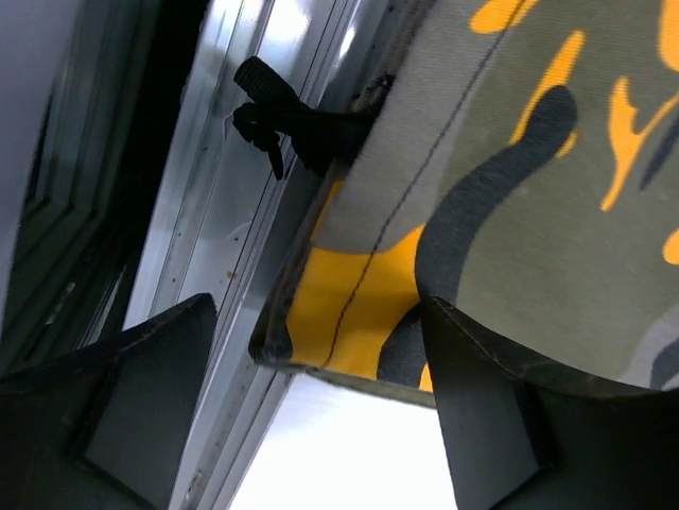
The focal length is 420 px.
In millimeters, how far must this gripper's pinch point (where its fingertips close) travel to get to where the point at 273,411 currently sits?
55

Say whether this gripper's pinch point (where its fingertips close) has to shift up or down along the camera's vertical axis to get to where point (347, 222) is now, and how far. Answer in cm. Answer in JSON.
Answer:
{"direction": "up", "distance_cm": 2.7}

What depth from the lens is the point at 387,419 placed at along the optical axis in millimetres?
187

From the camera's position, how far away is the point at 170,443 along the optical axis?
11.1 cm

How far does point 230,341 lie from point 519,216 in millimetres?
117

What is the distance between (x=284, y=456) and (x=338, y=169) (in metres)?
0.13

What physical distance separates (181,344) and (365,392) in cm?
7.3

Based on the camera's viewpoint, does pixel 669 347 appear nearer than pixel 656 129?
No

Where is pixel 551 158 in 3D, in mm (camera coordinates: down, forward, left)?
(-32, 131, -70)

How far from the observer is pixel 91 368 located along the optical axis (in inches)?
3.23

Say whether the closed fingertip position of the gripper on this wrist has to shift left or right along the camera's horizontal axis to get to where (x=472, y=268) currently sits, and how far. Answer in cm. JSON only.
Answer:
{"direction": "right", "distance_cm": 5.4}

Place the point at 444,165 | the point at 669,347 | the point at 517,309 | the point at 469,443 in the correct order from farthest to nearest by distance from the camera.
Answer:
the point at 669,347
the point at 517,309
the point at 444,165
the point at 469,443

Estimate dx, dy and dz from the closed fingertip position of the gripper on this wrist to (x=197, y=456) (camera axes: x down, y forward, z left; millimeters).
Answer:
(70, 33, 54)

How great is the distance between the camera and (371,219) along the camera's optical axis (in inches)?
4.84

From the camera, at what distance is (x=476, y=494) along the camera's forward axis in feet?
0.30

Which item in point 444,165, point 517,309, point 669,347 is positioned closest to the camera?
point 444,165

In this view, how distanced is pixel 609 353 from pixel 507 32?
15.0 cm

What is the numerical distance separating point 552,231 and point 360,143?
0.08 metres

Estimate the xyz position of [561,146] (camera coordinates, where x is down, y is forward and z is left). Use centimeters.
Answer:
(-3.5, 13.0, -7.2)

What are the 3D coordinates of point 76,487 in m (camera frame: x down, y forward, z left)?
(0.041, 0.074, 0.046)

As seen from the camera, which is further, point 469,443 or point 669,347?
point 669,347

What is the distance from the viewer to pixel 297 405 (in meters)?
0.17

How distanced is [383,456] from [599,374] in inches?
4.19

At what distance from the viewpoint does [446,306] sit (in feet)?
0.42

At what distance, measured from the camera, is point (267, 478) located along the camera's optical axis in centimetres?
19.2

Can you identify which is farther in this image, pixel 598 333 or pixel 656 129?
pixel 598 333

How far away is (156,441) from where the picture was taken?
10.3 cm
